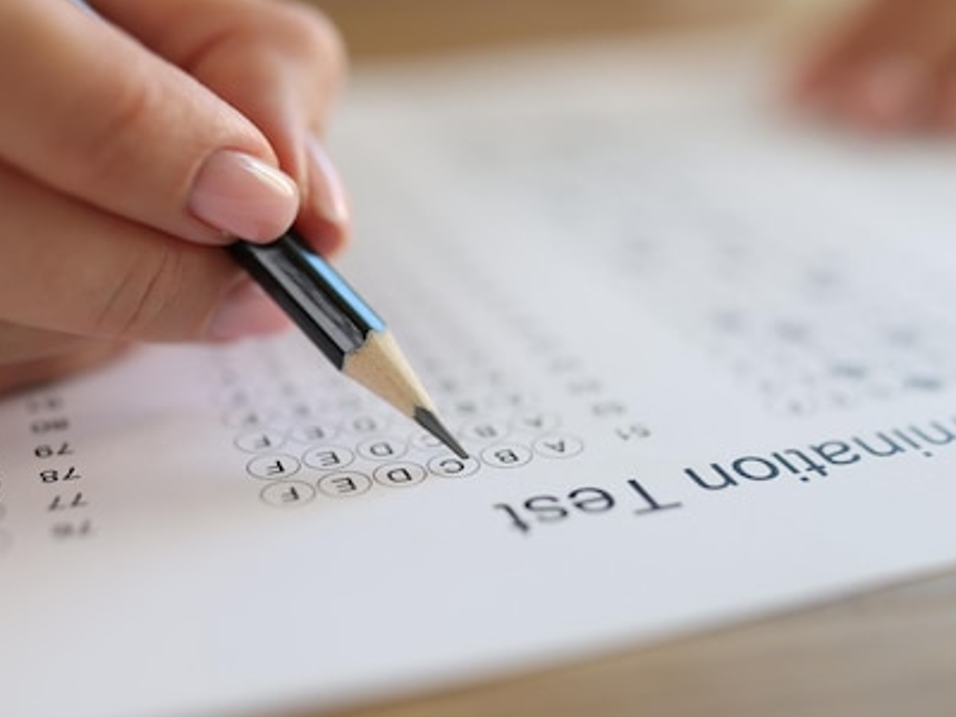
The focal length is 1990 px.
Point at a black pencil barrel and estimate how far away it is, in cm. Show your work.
Location: (309, 295)
Endpoints: (237, 242), (364, 342)
Size in pixels = √((364 - 237)² + (342 - 242)²) = 162 px
Physical size ≈ 1.9 cm
Distance from the camera = focal length · physical size / size in pixels = 1990 · 1.9 / 162 = 23.3 cm
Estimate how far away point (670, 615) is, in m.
0.208
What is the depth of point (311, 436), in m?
0.242
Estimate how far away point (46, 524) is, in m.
0.219
